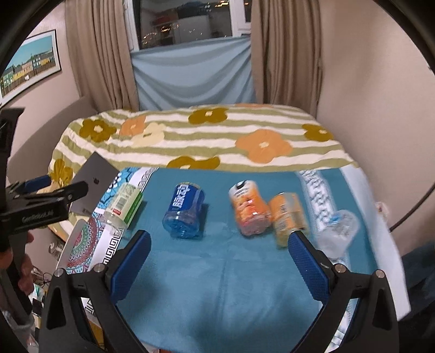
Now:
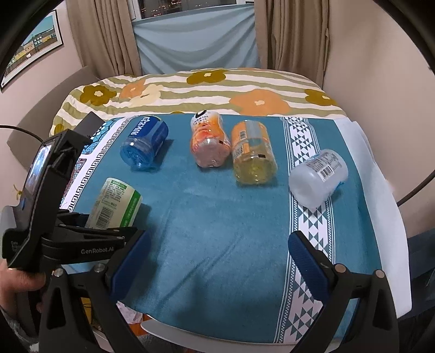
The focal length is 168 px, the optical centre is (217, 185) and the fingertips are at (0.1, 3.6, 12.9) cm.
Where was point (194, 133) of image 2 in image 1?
[239, 206]
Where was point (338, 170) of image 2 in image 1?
[353, 227]
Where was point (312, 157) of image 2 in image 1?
[334, 218]
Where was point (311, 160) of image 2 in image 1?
[335, 224]
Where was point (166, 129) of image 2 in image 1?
[203, 196]
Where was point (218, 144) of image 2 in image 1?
[263, 219]
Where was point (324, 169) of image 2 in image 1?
[345, 230]
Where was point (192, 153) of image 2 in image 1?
[239, 224]
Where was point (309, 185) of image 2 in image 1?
[334, 243]
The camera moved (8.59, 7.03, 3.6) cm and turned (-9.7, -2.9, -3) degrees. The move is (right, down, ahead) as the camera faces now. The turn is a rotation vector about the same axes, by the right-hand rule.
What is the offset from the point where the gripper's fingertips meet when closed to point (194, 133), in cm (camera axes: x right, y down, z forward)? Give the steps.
In image 1: (239, 206)
Lens distortion: small
Corrected for the turn = (239, 206) rotated by (9.7, 2.9, 3) degrees = (247, 179)
Parallax in x = 247 - 194 = 53 px
Pixels from centre = 247 - 217 = 30 px
Depth = (focal length * move right - pixels from centre * move ahead) / parallax = (168 * 8.59 - 30 * 3.6) / 53 = (1443.12 - 108) / 53 = 1335.12 / 53 = 25.2 cm
Right of the camera ~ -3.6 cm
Down from the camera ~ -8.2 cm
From the fingertips = (right, down, depth) - fingertips = (-3.6, -8.2, 25.2) - (0.1, 3.6, 12.9) = (-3.7, -11.8, 12.3) cm
Between the fingers? no
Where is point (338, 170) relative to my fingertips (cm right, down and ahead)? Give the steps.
In image 1: (353, 227)
Lens distortion: too large to triangulate
Estimated depth ~ 17.5 cm
Right of the camera ~ 15.6 cm
Down from the camera ~ -1.9 cm
From the fingertips = (right, down, depth) - fingertips = (15.6, -1.9, 17.5) - (0.1, 3.6, 12.9) = (15.5, -5.5, 4.6) cm
Between the fingers? no
